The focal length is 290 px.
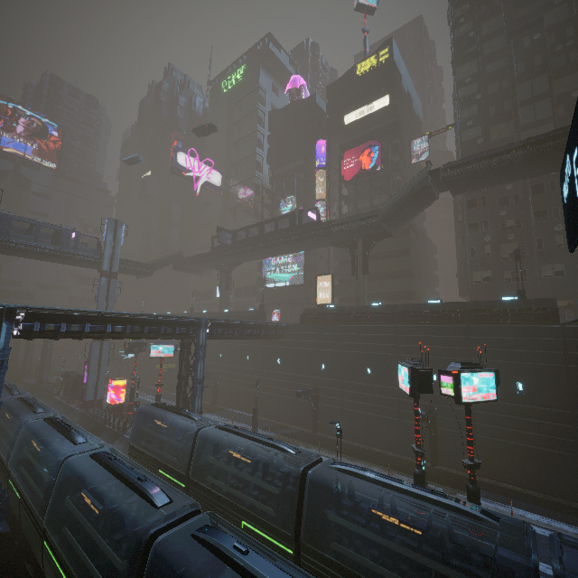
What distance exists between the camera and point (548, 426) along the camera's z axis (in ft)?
68.4

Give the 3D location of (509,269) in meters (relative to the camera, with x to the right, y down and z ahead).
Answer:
(24.95, -2.19, 32.66)

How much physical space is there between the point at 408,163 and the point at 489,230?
19.9 meters

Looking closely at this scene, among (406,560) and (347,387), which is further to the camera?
(347,387)

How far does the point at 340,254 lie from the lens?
150 feet

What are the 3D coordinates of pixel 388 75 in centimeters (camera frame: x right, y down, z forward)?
(1544, -3305, 4472)

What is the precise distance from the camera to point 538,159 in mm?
24875

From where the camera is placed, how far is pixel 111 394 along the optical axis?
48531 mm

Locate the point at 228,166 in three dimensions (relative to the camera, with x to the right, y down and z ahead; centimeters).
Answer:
(-1562, -3184, 7519)

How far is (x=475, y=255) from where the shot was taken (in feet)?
111

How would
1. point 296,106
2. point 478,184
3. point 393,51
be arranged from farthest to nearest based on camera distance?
1. point 296,106
2. point 393,51
3. point 478,184

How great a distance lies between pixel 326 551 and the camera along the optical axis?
12.8 metres

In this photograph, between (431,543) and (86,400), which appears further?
(86,400)

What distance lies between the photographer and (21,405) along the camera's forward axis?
24.5 meters

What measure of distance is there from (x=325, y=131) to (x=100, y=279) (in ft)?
155

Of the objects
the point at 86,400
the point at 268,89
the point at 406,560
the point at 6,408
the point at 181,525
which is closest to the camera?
the point at 181,525

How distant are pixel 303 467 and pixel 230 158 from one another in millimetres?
76432

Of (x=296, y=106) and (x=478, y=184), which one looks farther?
(x=296, y=106)

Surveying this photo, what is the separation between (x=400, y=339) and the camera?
2806cm

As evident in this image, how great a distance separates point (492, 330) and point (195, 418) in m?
24.0

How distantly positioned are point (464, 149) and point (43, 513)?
160 ft

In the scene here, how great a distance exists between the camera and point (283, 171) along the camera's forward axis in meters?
58.2

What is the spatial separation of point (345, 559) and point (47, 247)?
4543 cm
